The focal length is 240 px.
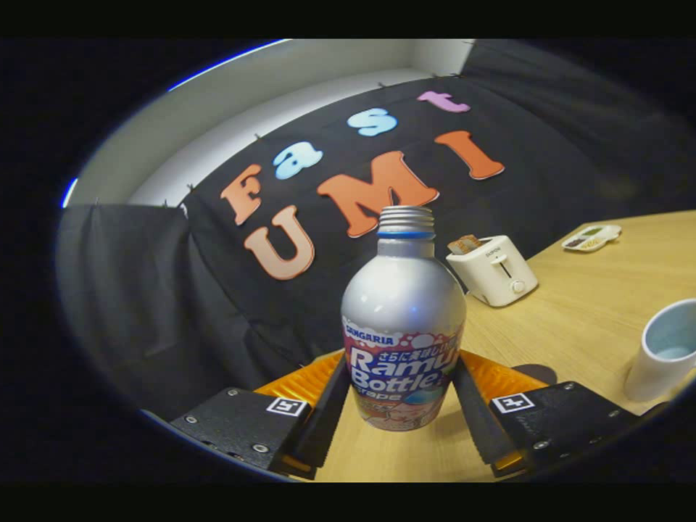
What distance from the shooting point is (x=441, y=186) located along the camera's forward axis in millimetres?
761

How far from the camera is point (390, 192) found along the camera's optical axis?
0.818 m

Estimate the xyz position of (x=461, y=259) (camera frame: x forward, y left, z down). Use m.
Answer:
(0.497, -0.257, -0.006)

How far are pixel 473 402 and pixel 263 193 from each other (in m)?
1.072

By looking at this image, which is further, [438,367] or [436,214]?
[436,214]

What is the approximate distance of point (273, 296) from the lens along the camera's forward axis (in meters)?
1.029

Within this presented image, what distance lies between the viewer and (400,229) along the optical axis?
11.0 centimetres

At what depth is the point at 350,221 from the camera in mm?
876

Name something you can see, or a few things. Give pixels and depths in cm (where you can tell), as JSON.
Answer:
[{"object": "white cup", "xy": [668, 349]}, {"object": "small white dish", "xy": [591, 238], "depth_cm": 34.2}, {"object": "silver bottle", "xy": [402, 319], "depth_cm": 9.7}, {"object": "white toaster", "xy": [496, 270], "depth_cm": 43.5}, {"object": "wooden table", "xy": [596, 304]}]

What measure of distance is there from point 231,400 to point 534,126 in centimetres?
114.0

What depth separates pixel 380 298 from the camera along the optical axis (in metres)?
0.103

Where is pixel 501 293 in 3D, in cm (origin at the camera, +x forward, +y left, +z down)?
(43.1, -32.7, 8.1)

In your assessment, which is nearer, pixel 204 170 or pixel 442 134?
pixel 442 134

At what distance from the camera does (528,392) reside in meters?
0.061

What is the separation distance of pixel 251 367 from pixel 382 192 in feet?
3.383

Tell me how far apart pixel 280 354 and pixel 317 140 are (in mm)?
1135

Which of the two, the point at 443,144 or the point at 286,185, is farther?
the point at 286,185

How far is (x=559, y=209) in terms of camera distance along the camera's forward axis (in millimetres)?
604
